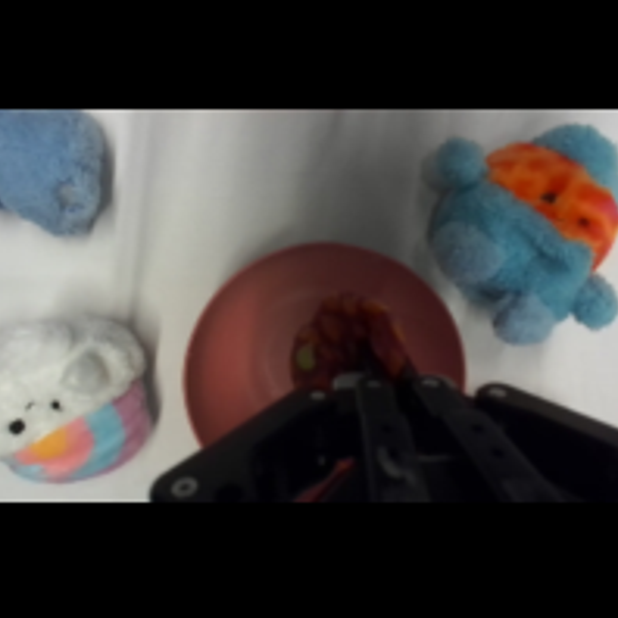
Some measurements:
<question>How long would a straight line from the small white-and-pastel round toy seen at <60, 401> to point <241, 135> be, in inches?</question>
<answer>8.4 inches</answer>
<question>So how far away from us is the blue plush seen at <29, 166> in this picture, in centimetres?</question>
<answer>22.1 centimetres</answer>
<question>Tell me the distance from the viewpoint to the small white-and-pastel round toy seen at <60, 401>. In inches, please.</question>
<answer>9.4 inches</answer>
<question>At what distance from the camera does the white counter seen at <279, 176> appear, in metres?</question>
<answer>0.278 metres</answer>
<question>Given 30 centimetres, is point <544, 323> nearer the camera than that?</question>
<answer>yep</answer>
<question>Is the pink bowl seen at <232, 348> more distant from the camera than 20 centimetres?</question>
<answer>yep</answer>
